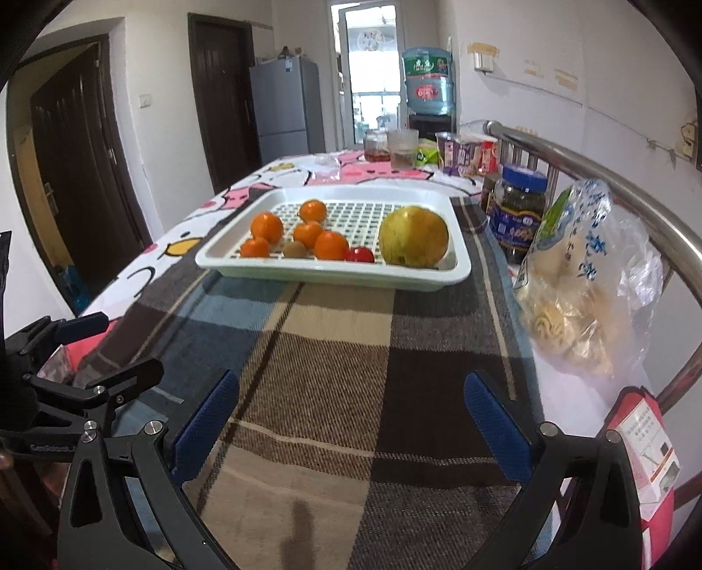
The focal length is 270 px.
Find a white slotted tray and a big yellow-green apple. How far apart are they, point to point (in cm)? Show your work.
White slotted tray: at (334, 274), depth: about 25.1 cm
Big yellow-green apple: at (413, 237), depth: about 23.5 cm
Difference in the image plane: about 8.0 cm
Depth difference = 25.1 - 23.5 = 1.6 cm
Distance = sqrt(difference in the image plane^2 + depth difference^2) = sqrt(8.0^2 + 1.6^2) = 8.2 cm
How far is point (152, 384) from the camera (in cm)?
11.9
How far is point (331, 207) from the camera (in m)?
0.43
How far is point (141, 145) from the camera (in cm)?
107.4
